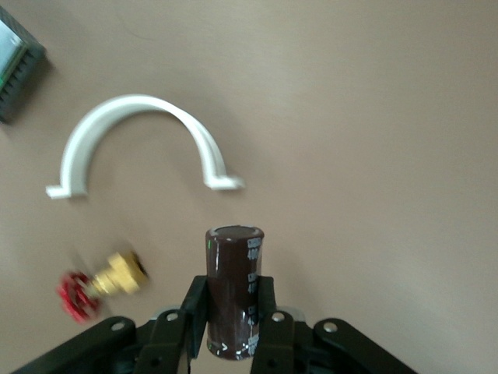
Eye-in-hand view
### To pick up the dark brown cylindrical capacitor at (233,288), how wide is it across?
Roughly 24 millimeters.

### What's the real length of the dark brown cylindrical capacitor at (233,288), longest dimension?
Roughly 65 millimeters.

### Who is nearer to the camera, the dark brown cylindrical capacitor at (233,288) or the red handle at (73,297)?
The dark brown cylindrical capacitor.

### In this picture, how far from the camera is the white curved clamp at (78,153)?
Roughly 305 millimeters.

